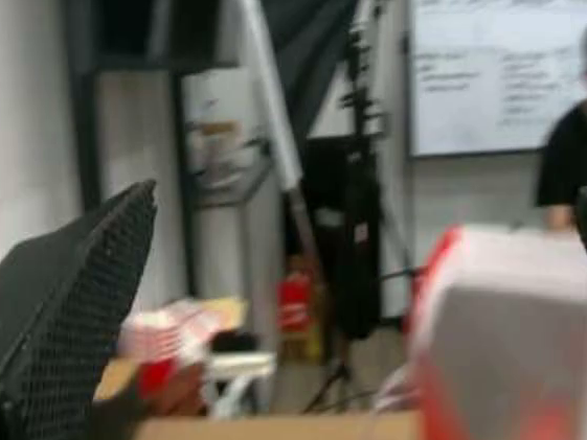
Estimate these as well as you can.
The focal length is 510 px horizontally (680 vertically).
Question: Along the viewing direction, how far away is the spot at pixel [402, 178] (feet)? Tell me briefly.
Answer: Estimated at 8.8 ft.

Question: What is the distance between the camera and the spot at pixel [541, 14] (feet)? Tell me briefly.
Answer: About 8.0 ft.

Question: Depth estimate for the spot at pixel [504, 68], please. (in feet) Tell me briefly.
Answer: 8.2 ft from the camera.

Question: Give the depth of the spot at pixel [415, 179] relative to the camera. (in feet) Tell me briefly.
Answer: Maybe 8.8 ft.

